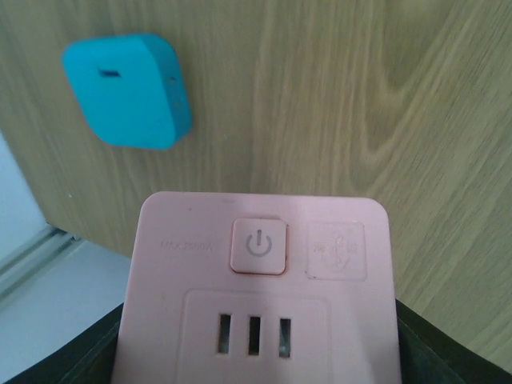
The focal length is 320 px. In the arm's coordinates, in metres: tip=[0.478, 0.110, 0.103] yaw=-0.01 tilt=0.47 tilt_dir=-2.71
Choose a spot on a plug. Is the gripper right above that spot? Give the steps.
Plug: pixel (256, 304)
Going straight down, the gripper lands at: (328, 169)
Gap right in the picture: about 0.008 m (as if seen from straight overhead; perspective puts the point's pixel left of the landing spot)
Gap up in the picture: about 0.028 m (as if seen from straight overhead; perspective puts the point's pixel below the landing spot)
Picture right, in the arm's axes = (cos(yaw), sin(yaw)) = (cos(-0.01), sin(-0.01)) = (1.000, -0.010)
Picture up, in the arm's axes = (-sin(yaw), cos(yaw)) = (0.010, 1.000)
Move = gap right * picture right + gap up * picture up = 0.008 * (1.000, -0.010) + 0.028 * (0.010, 1.000) = (0.008, 0.028) m
New position = tip + move = (0.478, 0.110) + (0.008, 0.028) = (0.486, 0.138) m
Length of the move = sqrt(0.008^2 + 0.028^2) = 0.029 m
Lined up (within 0.02 m)? 0.029 >= 0.02, so no
